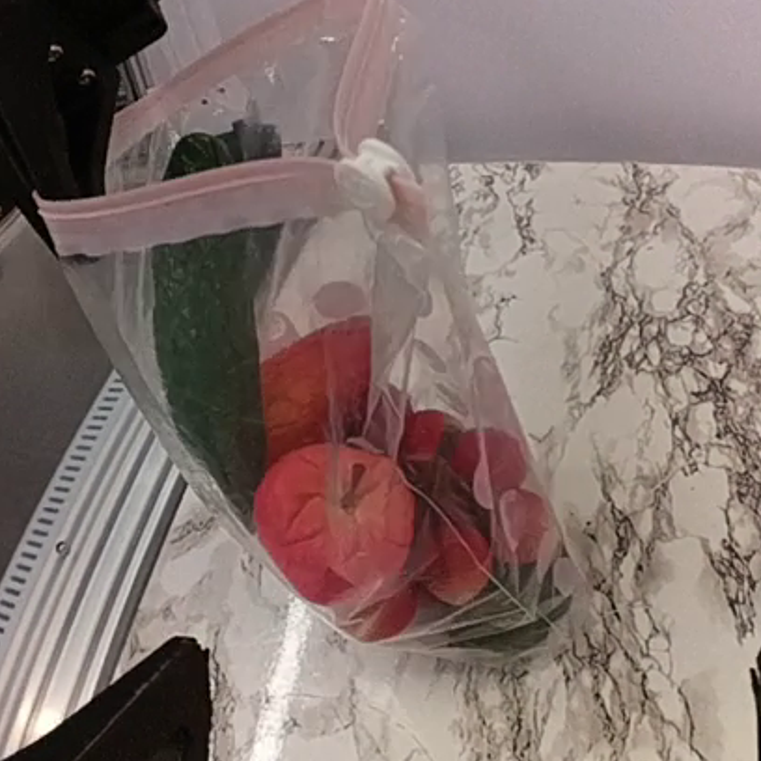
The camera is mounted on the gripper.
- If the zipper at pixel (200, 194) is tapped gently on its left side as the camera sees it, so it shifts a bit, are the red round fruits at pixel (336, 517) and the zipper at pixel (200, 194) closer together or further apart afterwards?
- closer together
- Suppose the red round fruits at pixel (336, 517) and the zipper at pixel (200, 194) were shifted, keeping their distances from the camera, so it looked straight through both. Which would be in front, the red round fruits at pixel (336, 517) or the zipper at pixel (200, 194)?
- the zipper
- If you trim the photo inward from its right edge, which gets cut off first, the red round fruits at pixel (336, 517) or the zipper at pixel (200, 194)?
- the red round fruits
